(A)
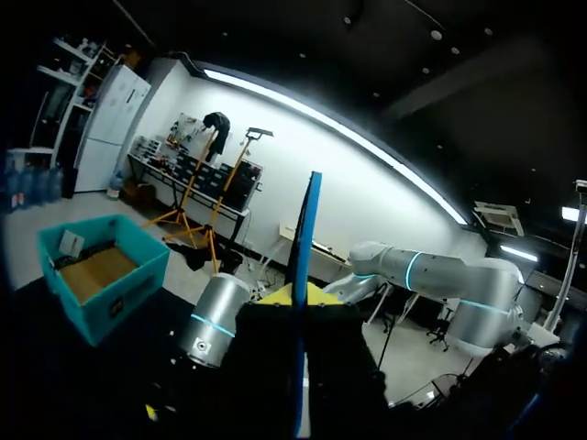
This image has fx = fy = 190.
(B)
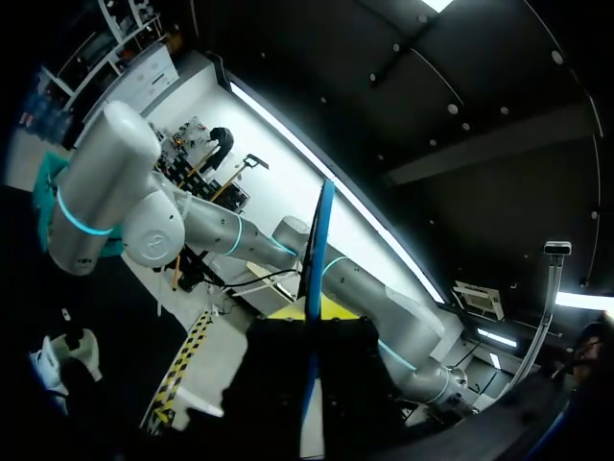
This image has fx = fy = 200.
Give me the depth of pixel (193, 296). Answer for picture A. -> Looks like 5.1 feet.
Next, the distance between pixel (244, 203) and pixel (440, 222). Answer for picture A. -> Approximately 13.0 feet.
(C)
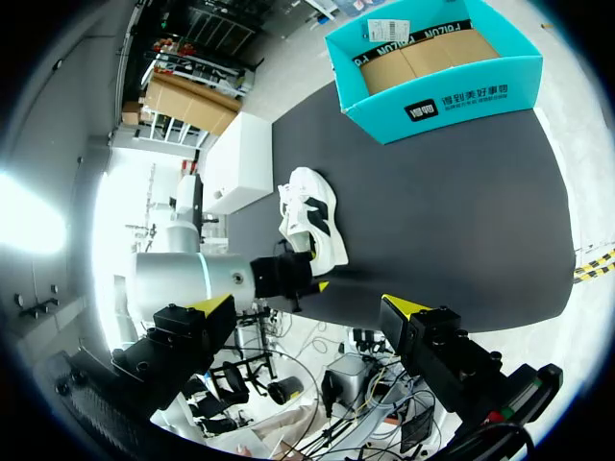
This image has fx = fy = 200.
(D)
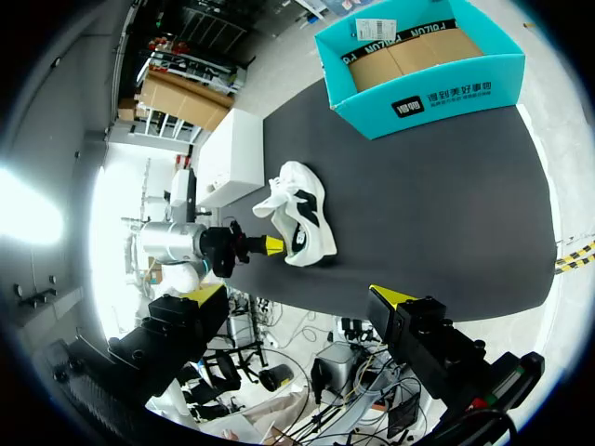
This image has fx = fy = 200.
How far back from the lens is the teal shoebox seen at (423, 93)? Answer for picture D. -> Looks like 0.8 feet.
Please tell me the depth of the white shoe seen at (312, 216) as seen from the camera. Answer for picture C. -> I'd say 1.5 feet.
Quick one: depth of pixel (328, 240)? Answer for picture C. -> Looks like 1.5 feet.
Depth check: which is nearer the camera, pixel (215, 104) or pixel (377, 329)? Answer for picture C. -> Pixel (377, 329) is closer.
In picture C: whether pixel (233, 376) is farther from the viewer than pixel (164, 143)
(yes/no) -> no
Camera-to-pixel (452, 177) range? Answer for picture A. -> The camera is 9.7 feet from pixel (452, 177).
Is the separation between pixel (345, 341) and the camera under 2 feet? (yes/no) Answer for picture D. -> no
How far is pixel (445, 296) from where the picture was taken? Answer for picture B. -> Looks like 11.8 feet.
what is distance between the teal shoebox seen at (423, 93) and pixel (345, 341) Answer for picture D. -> Close to 4.4 feet.
